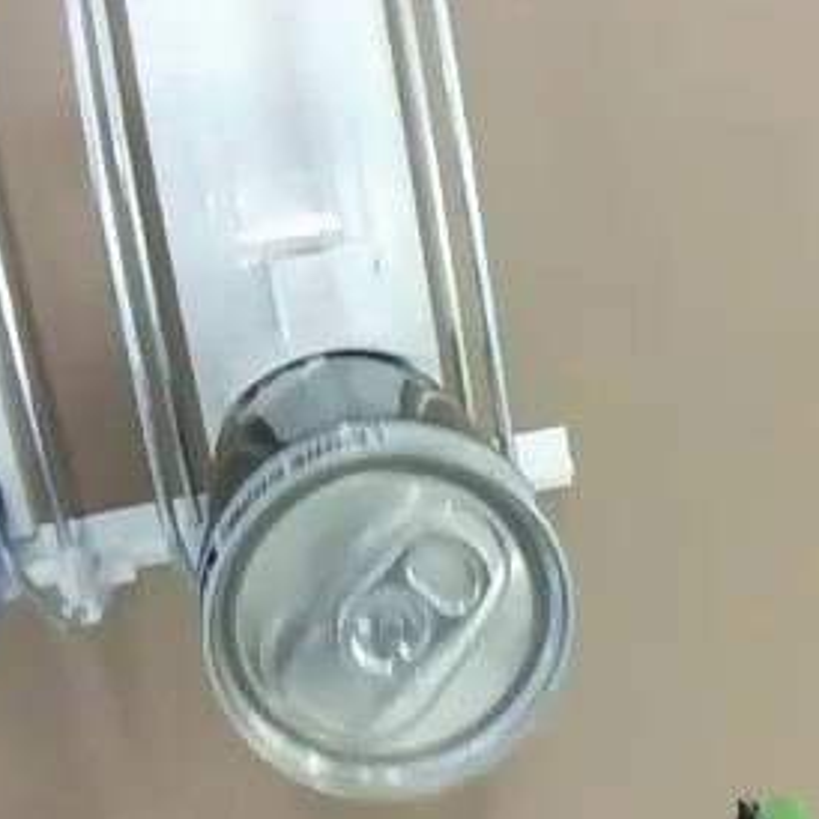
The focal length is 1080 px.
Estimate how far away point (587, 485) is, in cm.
31.0
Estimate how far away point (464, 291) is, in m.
0.287
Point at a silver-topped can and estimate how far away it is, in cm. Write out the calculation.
Pixel: (381, 572)
Edge pixels: (201, 575), (566, 575)
Apparent size = 566 - 201 = 365 px
Actual size ~ 5.2 cm
Distance from the camera = focal length * actual size / apparent size = 1080 * 5.2 / 365 = 15.4 cm
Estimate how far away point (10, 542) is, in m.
0.282
